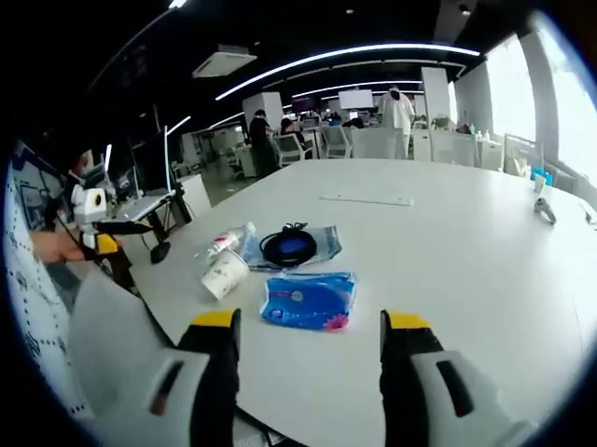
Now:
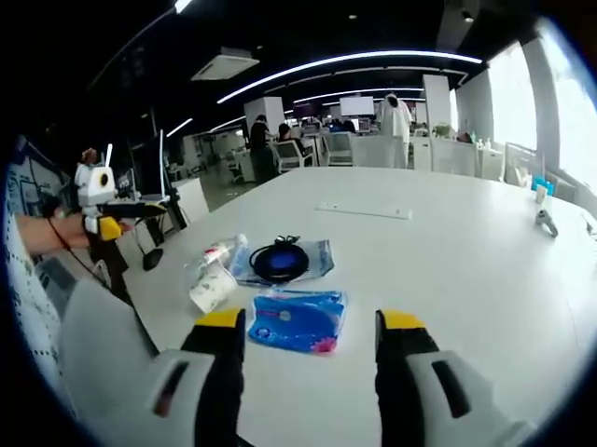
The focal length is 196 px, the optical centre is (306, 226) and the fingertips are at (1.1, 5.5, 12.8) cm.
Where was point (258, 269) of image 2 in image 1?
[268, 255]
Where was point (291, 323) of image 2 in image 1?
[303, 303]
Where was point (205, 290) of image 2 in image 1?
[218, 275]
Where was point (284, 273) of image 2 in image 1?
[294, 257]
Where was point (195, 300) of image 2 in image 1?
[208, 285]
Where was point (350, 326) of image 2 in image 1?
[360, 305]
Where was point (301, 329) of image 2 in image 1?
[313, 307]
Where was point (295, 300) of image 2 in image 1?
[306, 281]
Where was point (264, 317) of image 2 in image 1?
[277, 298]
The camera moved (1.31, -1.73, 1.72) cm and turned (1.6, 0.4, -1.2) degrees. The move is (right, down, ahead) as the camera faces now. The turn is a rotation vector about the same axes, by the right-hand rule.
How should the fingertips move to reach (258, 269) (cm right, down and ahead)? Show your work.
Same point in image 1: (268, 255)
Lens distortion: small
With the camera's turn undone = (268, 255) rotated by (-1.6, -0.4, 1.2) degrees = (266, 260)
Parallax in y = 260 − 269 = -9 px, too small to triangulate
Estimated depth ≈ 36.8 cm
Right of the camera ≈ -9.3 cm
Down from the camera ≈ 8.4 cm
Offset = (right, down, depth) − fingertips = (-9.3, 8.4, 36.8) − (1.1, 5.5, 12.8) = (-10.4, 2.9, 24.0) cm
Is that point where the fingertips would close? no
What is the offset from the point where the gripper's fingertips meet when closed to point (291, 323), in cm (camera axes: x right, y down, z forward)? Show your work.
Same point in image 1: (303, 303)
Lens distortion: too large to triangulate
Estimated depth ≈ 25.7 cm
Right of the camera ≈ -2.2 cm
Down from the camera ≈ 14.0 cm
Offset = (right, down, depth) − fingertips = (-2.2, 14.0, 25.7) − (1.1, 5.5, 12.8) = (-3.3, 8.5, 12.9) cm
Is that point where the fingertips would close? no
